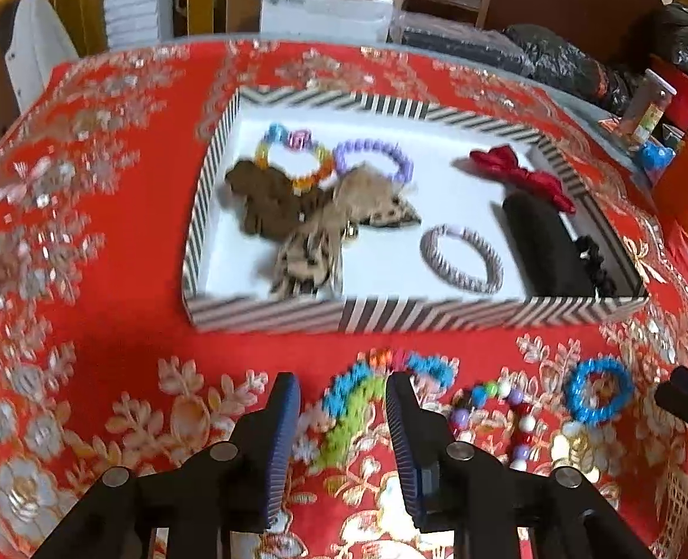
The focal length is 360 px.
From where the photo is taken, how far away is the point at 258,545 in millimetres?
127

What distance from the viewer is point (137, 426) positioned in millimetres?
149

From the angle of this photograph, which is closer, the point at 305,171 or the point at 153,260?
the point at 153,260

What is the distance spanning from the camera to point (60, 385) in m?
0.150

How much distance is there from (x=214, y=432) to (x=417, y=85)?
0.473 m

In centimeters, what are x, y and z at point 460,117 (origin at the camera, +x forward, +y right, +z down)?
(32.8, 11.7, -16.3)

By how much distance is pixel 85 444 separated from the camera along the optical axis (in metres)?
0.136

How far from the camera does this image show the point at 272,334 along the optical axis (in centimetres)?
19.3

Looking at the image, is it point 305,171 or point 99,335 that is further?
point 305,171

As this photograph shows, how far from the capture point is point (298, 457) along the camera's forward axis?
0.155 metres

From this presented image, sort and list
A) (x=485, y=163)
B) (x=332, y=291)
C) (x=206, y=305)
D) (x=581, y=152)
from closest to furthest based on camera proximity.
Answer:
(x=206, y=305) → (x=332, y=291) → (x=485, y=163) → (x=581, y=152)

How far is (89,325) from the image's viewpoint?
17.5 cm

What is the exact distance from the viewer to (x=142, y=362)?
0.170m

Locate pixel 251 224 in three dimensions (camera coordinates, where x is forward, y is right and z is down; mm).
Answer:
(223, -58, -35)

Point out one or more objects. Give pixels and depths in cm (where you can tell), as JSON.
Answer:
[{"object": "striped tray", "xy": [403, 315], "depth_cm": 18.5}, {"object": "blue bead bracelet", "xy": [598, 389]}, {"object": "grey bracelet", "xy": [462, 259]}, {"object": "green-blue bead strand", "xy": [350, 407]}, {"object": "multicolour bead bracelet", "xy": [492, 413]}, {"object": "red bow", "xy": [515, 176], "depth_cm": 30.2}]

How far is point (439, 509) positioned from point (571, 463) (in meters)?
0.171

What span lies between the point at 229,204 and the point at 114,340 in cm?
12.2

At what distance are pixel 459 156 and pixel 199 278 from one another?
26.8cm
